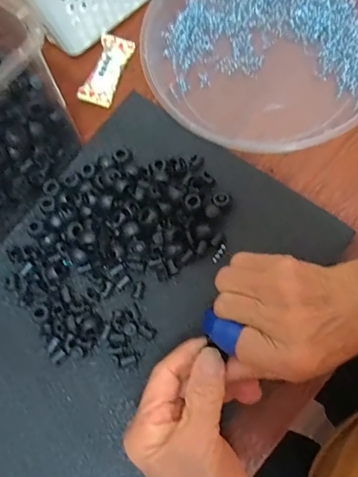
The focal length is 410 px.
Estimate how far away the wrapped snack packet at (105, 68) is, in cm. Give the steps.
Edges: (121, 37), (92, 104)
Physical span ~ 7.3 cm
Span in the image = sqrt((121 - 92)**2 + (104 - 37)**2) = 73 px
Depth = focal length * physical span / span in the image = 410 * 7.3 / 73 = 41.0 cm
